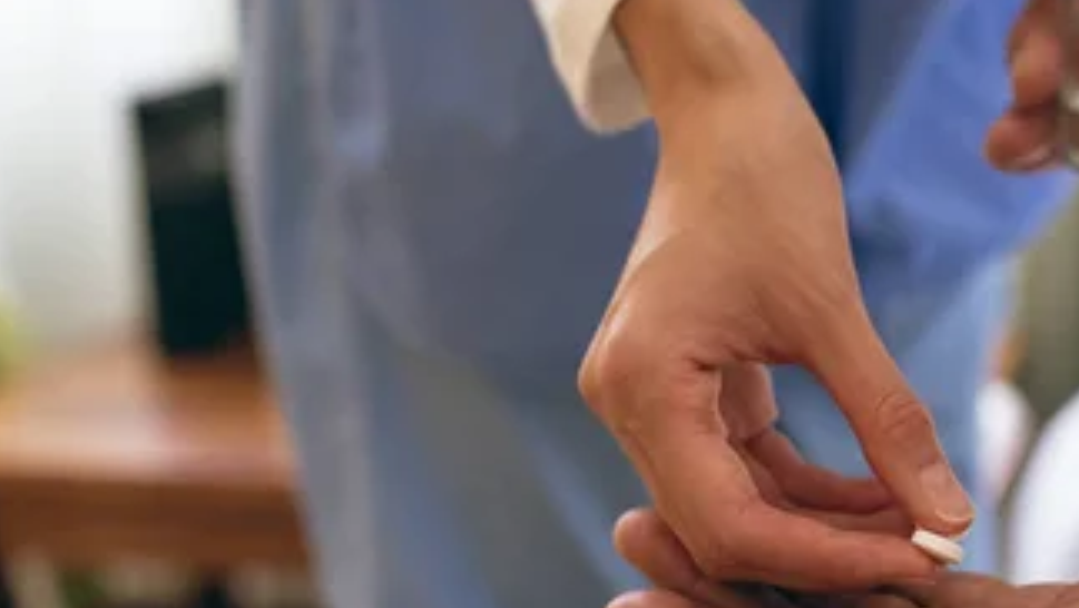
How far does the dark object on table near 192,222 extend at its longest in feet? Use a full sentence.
The longest side of the dark object on table near 192,222 is approximately 0.8 ft.
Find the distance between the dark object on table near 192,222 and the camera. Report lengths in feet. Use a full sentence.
By my estimate, the dark object on table near 192,222 is 8.6 ft from the camera.
